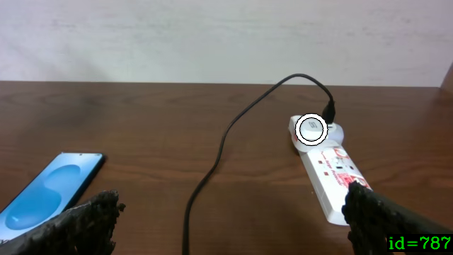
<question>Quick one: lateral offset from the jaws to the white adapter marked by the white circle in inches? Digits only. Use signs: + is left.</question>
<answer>-5</answer>
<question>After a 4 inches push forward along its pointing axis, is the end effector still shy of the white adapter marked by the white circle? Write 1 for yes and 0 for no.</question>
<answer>1</answer>
